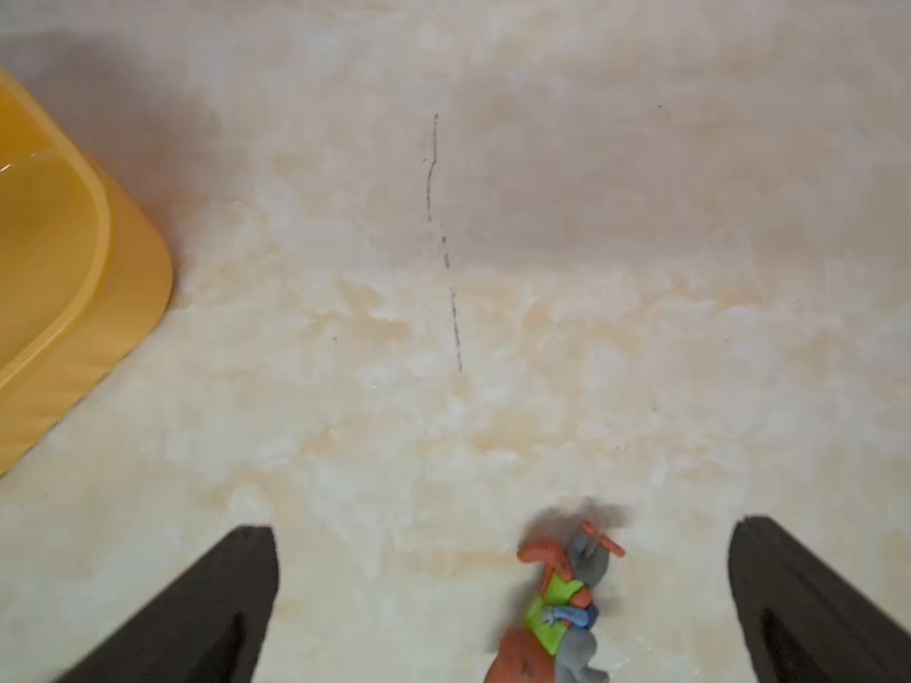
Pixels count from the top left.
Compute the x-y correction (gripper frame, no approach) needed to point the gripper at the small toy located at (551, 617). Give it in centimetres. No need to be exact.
Right 2 cm, down 13 cm.
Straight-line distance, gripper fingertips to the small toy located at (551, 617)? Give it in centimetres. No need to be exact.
15 cm.
